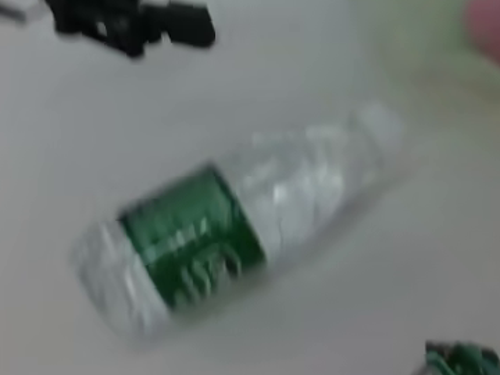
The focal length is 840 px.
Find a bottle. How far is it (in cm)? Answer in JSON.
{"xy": [240, 214], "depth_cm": 39.9}
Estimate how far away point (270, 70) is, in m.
0.553
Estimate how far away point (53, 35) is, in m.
0.639
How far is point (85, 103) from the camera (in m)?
0.569
